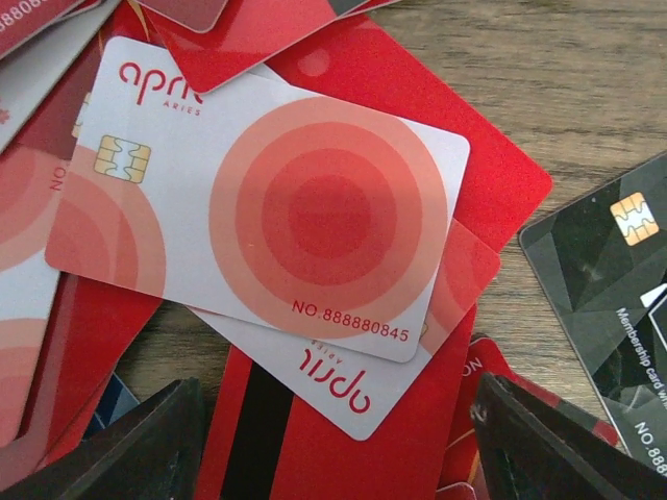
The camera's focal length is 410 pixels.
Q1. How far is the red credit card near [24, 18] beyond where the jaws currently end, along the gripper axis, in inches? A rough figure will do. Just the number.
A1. 1

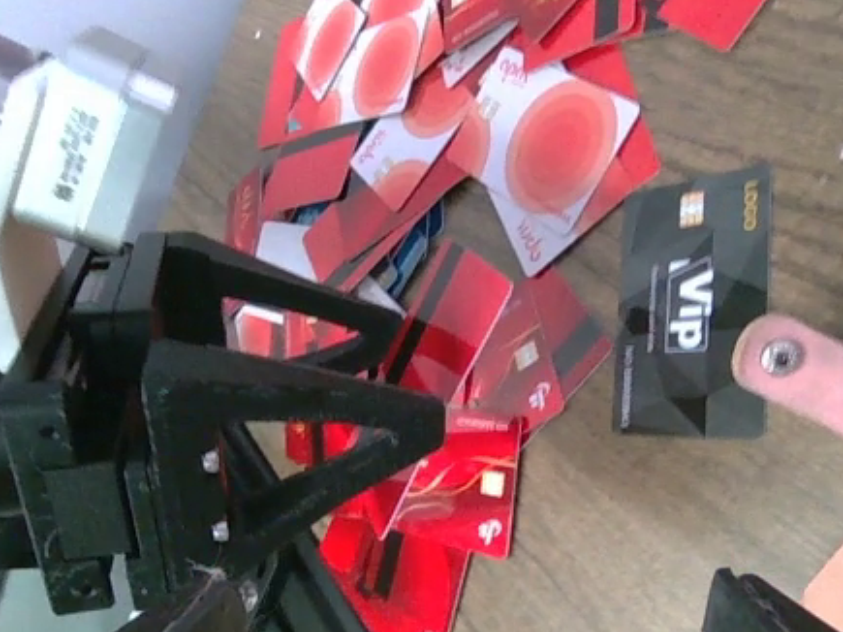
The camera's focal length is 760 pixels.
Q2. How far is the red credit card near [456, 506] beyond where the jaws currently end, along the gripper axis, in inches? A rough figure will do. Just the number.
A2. 7

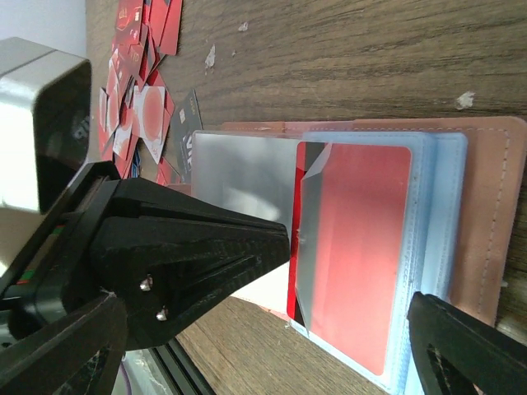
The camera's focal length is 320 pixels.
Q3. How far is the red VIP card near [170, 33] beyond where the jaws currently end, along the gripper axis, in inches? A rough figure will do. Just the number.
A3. 9

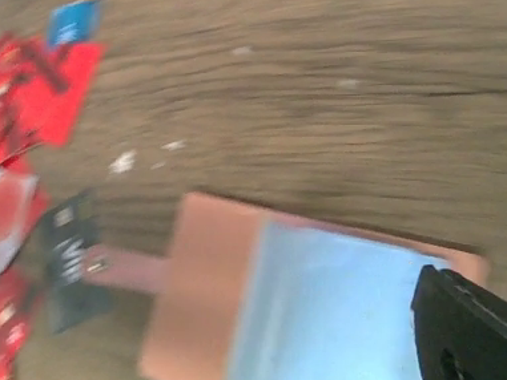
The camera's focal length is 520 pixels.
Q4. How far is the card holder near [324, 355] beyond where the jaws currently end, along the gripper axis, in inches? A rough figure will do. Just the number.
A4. 4

